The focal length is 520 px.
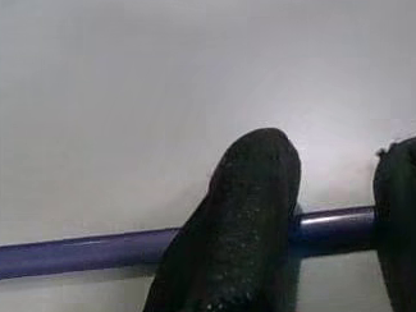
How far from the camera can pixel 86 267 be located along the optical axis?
11.7cm

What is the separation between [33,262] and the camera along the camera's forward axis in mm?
120

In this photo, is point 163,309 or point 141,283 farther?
point 141,283

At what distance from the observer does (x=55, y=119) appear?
0.15 metres

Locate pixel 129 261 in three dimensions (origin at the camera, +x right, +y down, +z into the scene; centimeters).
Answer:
(-1.6, 2.2, 11.4)

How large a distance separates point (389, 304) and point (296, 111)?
0.06m

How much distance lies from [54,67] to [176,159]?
0.192 ft

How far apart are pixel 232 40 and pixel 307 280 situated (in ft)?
0.27

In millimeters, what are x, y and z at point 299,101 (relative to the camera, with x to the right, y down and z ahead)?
(24, -14, 135)

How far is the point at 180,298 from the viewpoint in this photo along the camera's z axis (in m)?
0.07

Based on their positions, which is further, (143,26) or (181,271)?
(143,26)

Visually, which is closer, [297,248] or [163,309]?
[163,309]

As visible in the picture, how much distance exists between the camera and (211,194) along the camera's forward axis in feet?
0.27

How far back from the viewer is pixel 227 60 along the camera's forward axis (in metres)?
0.15

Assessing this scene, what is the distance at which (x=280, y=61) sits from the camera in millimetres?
146

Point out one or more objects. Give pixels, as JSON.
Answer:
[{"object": "blue hanger", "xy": [71, 252]}]

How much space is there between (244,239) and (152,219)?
55mm

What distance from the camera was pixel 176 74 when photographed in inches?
5.94
